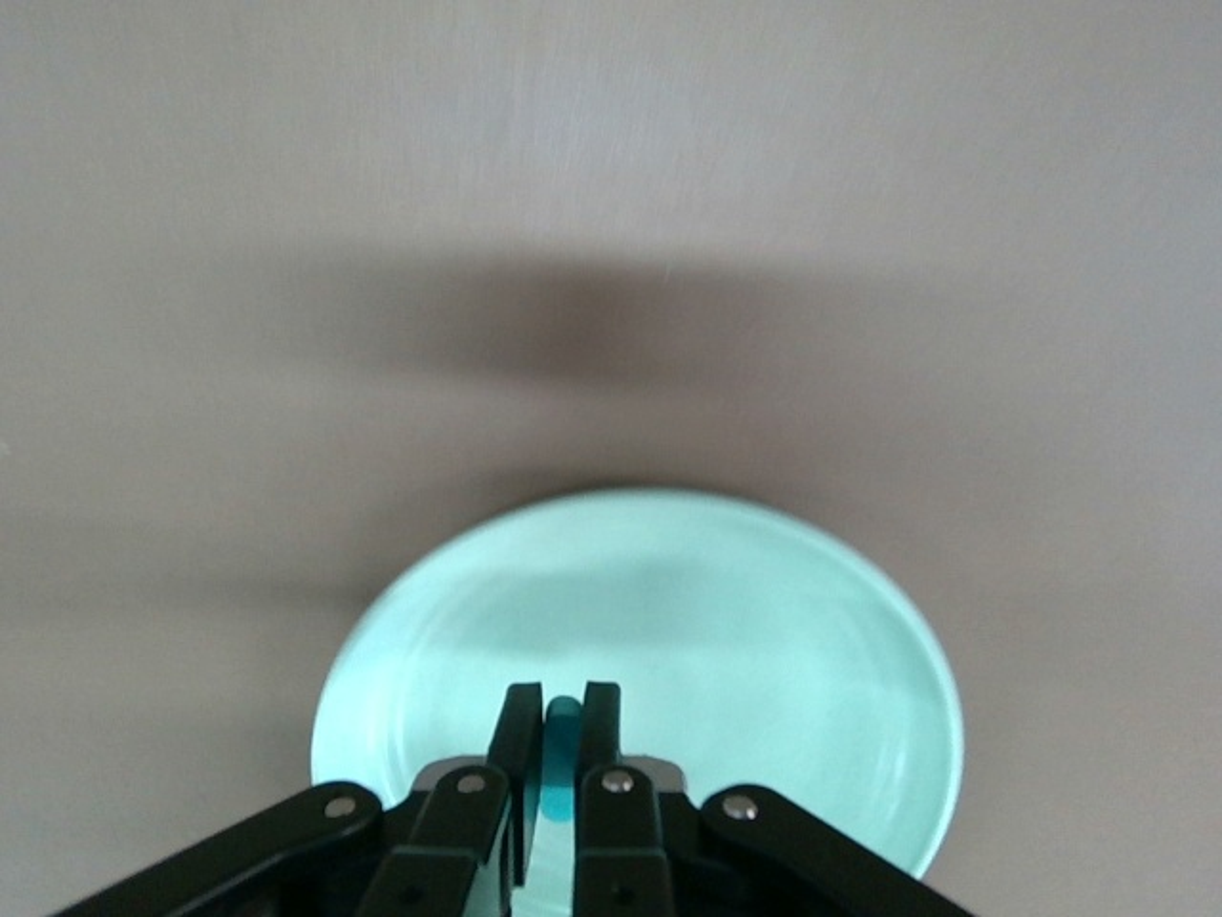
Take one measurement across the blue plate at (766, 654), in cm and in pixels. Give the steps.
Physical size ≈ 17.5 cm
Opposite edges: (358, 624), (957, 702)
Size in the image = √((957 - 358)² + (702 - 624)²) = 604 px
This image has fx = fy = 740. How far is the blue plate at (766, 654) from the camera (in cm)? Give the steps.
Depth = focal length · physical size / size in the image = 740 · 17.5 / 604 = 21.4 cm
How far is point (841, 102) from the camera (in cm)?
18.7
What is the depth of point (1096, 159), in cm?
19.1
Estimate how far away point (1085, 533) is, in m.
0.225
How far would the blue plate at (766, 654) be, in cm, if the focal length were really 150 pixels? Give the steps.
Depth = focal length · physical size / size in the image = 150 · 17.5 / 604 = 4.3 cm
